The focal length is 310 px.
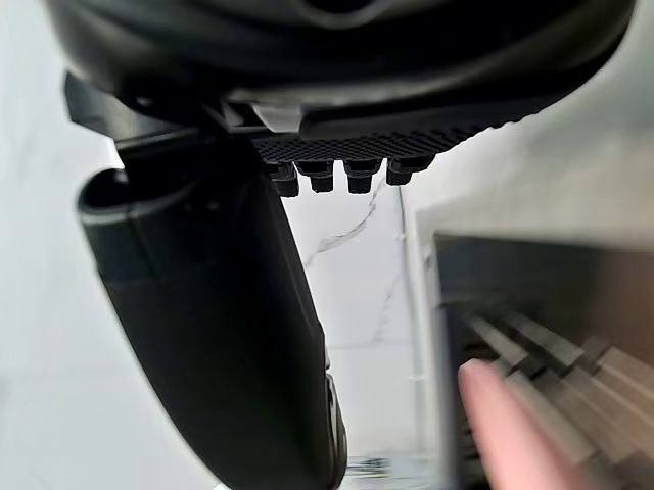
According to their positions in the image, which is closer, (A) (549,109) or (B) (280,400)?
(B) (280,400)

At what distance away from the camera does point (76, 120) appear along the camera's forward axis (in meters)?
0.050

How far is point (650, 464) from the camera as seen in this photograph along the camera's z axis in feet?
0.395

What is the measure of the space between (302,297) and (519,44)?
0.178 feet

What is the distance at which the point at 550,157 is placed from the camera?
151 mm

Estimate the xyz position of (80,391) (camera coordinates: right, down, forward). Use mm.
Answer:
(-383, 217, 470)

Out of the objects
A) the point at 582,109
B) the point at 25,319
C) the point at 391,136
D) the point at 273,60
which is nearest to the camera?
the point at 273,60

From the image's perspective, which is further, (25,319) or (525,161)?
(25,319)

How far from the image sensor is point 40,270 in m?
0.451

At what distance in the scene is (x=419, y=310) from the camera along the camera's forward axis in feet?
1.411

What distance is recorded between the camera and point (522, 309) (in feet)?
0.786

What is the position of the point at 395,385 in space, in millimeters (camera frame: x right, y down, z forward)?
(94, 197, 448)

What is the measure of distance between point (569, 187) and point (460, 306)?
13.4 cm

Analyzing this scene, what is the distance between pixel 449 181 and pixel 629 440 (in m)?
0.195

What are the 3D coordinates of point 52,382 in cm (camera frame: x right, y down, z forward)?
(-42.8, 20.5, 47.1)

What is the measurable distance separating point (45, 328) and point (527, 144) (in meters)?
0.635

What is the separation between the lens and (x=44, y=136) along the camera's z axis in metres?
0.431

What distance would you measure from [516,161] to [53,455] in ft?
2.439

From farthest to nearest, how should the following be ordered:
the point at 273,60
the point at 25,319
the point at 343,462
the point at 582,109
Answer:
1. the point at 25,319
2. the point at 582,109
3. the point at 343,462
4. the point at 273,60

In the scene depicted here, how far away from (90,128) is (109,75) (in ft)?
0.034

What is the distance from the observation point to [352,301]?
1.457 ft

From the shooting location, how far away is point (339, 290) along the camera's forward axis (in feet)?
1.458

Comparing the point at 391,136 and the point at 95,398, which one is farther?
the point at 95,398
